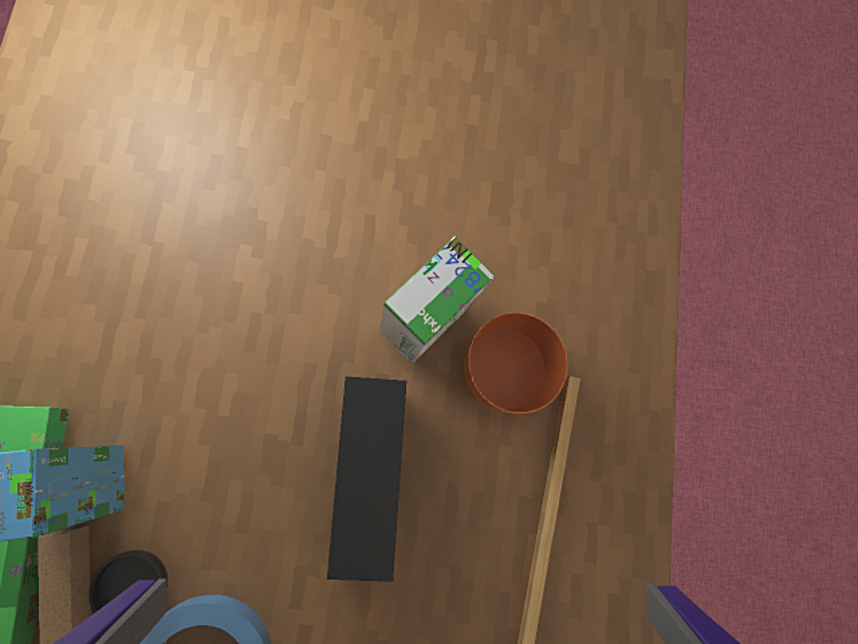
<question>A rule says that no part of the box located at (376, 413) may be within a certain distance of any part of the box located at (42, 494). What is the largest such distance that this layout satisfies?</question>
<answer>17.7 centimetres</answer>
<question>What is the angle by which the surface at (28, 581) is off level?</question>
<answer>90 degrees</answer>
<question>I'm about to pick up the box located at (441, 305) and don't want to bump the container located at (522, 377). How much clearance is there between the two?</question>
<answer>2.1 centimetres</answer>
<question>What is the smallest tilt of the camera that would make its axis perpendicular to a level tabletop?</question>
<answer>13 degrees</answer>
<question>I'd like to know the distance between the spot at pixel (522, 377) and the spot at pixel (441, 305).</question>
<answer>14.9 centimetres</answer>
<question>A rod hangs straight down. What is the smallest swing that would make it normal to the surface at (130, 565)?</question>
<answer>0 degrees</answer>
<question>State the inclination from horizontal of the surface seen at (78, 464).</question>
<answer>90 degrees</answer>
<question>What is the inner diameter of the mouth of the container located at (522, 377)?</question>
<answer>8.6 centimetres</answer>
